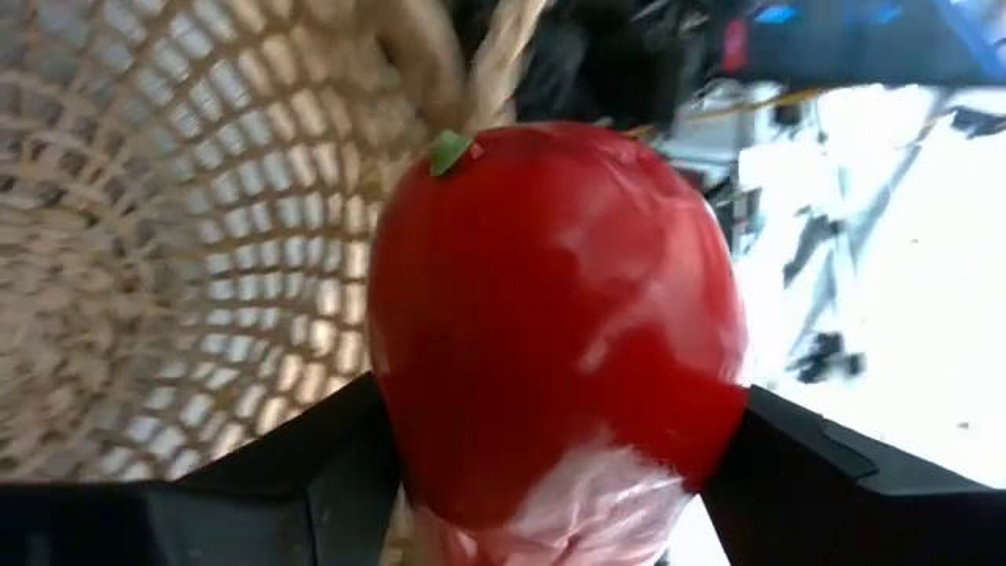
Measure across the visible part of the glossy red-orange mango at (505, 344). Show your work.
Physical span ≈ 5.7 cm
Endpoints: (370, 344), (745, 344)
Span in pixels = 745 - 370 = 375 px
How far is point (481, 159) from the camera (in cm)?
7.2
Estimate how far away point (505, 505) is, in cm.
7.5
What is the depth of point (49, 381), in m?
0.25
